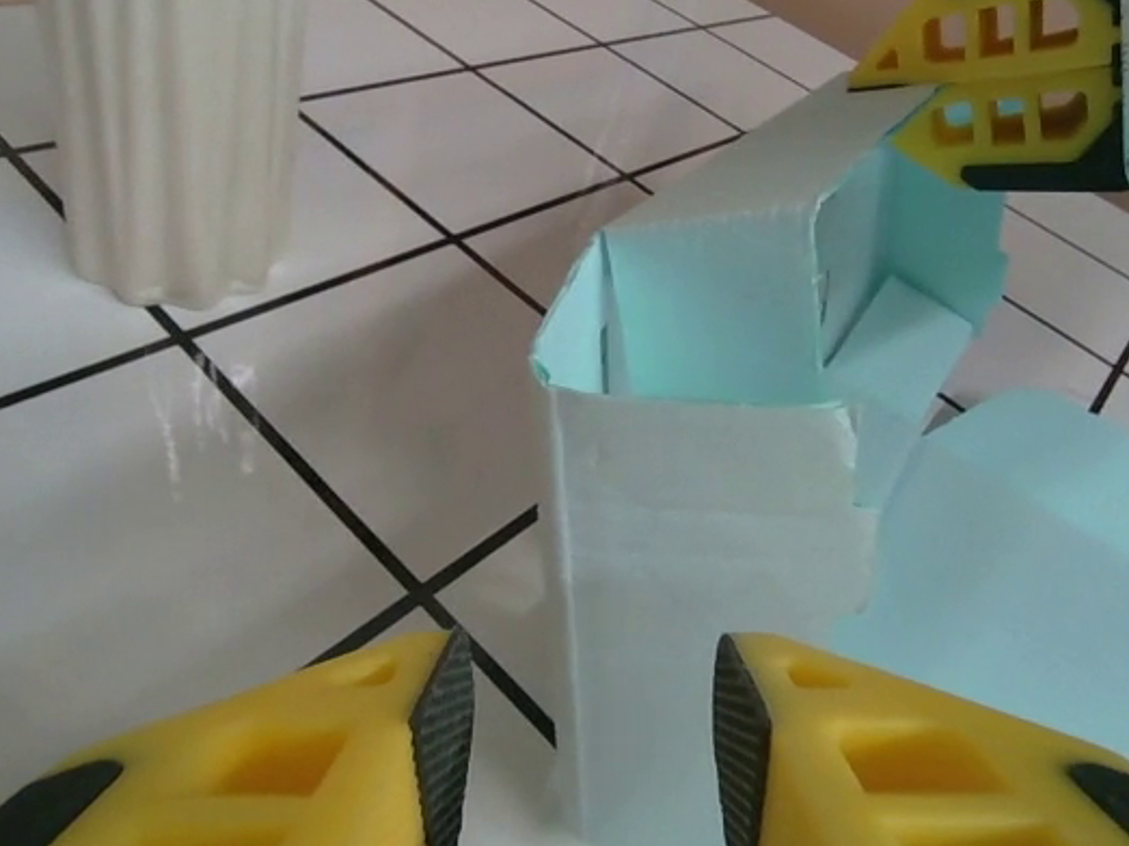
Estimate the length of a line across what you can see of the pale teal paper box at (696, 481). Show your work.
True size ~ 16.0 cm
Edges: (560, 791), (867, 93)
Size in the image = sqrt((867 - 560)**2 + (791 - 93)**2) = 763 px
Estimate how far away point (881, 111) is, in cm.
18.3
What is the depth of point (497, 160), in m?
0.344
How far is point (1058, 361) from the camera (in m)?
0.350
